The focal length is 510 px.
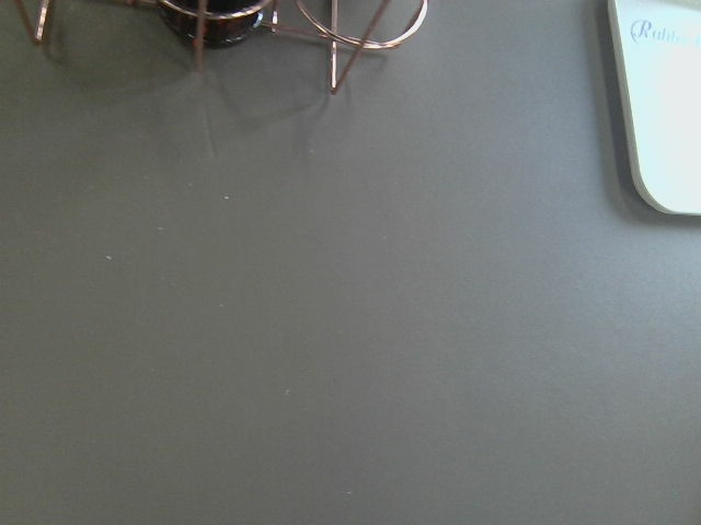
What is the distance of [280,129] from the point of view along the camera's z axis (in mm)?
332

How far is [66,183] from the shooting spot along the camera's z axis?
285 millimetres

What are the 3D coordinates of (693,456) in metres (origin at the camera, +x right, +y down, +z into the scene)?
(0.259, 0.145, 0.382)

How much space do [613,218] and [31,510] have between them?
42.8 centimetres

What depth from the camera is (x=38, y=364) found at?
0.26 m

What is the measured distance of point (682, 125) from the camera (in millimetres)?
446

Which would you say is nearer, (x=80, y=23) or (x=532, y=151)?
(x=80, y=23)

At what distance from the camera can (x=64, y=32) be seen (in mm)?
301

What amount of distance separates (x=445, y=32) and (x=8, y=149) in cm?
30.4

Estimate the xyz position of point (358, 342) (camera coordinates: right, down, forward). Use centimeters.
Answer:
(0.5, 4.9, 31.9)

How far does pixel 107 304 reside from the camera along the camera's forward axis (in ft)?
0.92

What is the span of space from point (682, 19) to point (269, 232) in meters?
0.45

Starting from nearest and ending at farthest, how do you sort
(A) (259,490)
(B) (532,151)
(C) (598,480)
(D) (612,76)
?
(A) (259,490) < (C) (598,480) < (B) (532,151) < (D) (612,76)

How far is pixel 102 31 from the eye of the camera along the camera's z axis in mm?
309

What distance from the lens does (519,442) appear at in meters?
0.34

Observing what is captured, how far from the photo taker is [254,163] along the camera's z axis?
1.055ft

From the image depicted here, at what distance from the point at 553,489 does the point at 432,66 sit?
0.31 meters

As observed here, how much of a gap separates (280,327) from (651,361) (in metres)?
0.28

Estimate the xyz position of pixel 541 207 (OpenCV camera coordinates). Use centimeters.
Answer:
(14.3, -4.4, 38.4)

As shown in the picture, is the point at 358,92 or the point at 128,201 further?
the point at 358,92

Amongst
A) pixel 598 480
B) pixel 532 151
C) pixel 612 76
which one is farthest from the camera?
pixel 612 76

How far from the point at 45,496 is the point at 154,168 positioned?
0.18m

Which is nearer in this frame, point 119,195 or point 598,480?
point 119,195
